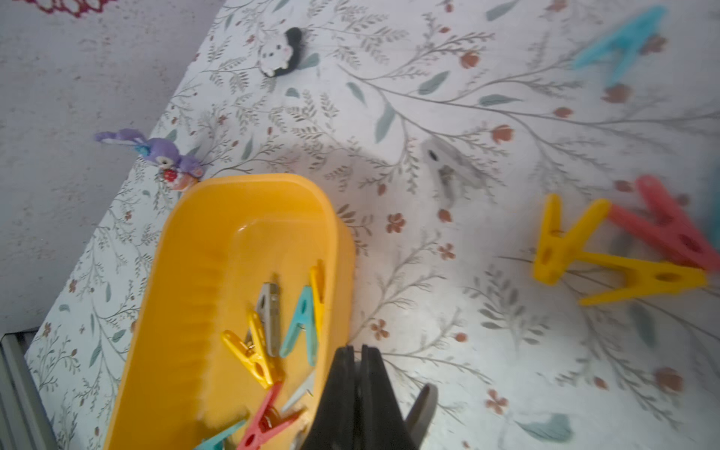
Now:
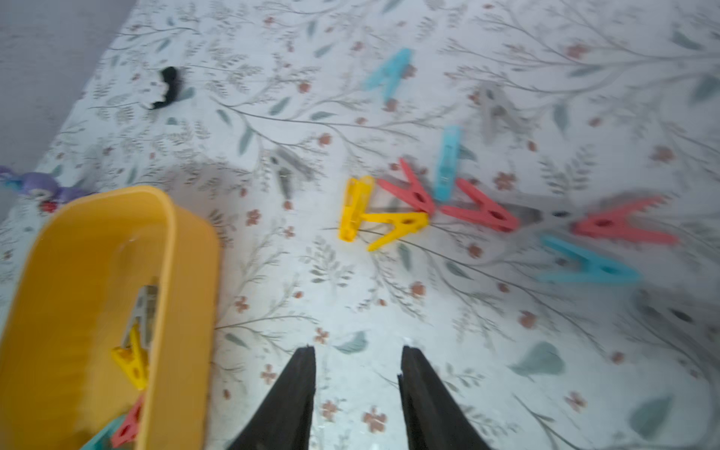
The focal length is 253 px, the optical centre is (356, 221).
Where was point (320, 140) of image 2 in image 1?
[494, 133]
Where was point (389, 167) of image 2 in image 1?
[614, 185]
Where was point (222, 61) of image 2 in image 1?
[354, 22]
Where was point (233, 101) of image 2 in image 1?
[367, 72]
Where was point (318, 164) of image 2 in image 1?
[491, 167]
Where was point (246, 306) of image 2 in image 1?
[386, 333]
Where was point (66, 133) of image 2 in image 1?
[180, 96]
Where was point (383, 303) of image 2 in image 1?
[601, 384]
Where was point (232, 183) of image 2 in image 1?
[367, 176]
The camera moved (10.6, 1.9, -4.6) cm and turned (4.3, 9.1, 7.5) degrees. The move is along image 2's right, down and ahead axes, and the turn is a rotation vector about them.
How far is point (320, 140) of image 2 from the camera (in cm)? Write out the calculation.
In image 1: (494, 133)
Lens distortion: small
Corrected for the turn = (494, 133) rotated by (-4.3, -9.1, -7.5) degrees = (433, 146)
Parallax in x = 433 - 320 = 113 px
Pixels from centre = 433 - 356 = 77 px
Depth = (focal length * move right - pixels from centre * move ahead) / parallax = (253 * 10.6 - 77 * (-4.6)) / 113 = (2681.8 - (-354.2)) / 113 = 3036 / 113 = 26.9 cm
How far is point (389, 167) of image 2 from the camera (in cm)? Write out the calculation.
In image 1: (614, 185)
Lens distortion: small
Corrected for the turn = (614, 185) rotated by (-4.3, -9.1, -7.5) degrees = (536, 181)
Parallax in x = 536 - 389 = 147 px
Pixels from centre = 536 - 356 = 180 px
Depth = (focal length * move right - pixels from centre * move ahead) / parallax = (253 * 10.6 - 180 * (-4.6)) / 147 = (2681.8 - (-828)) / 147 = 3509.8 / 147 = 23.9 cm
